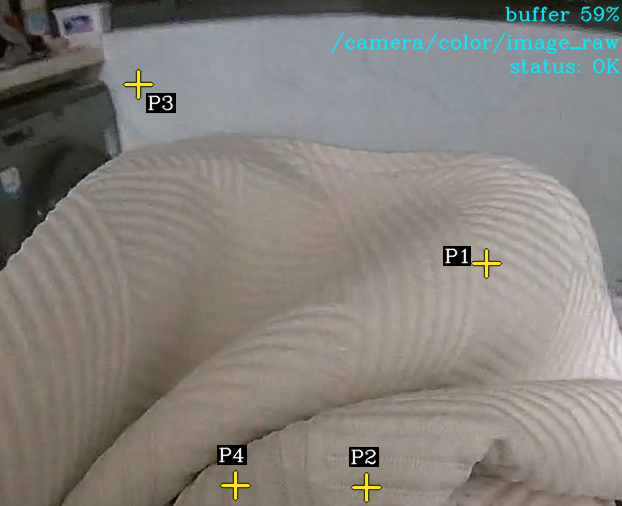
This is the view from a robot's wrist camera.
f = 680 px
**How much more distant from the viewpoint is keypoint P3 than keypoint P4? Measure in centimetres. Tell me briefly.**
by 192.6 centimetres

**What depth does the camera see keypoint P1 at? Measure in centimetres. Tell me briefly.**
About 11.3 centimetres.

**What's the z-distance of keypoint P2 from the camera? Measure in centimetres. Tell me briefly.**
Its depth is about 9.5 centimetres.

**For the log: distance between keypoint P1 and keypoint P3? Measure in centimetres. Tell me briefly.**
Estimated: 205.4 centimetres.

